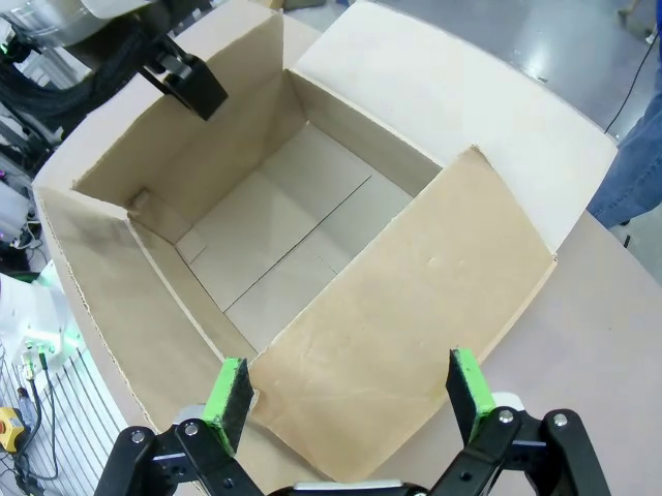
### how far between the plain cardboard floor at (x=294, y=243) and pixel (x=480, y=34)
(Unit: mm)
1775 mm

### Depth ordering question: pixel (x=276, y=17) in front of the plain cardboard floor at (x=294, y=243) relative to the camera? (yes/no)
yes

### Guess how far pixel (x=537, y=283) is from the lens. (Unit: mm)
261 mm

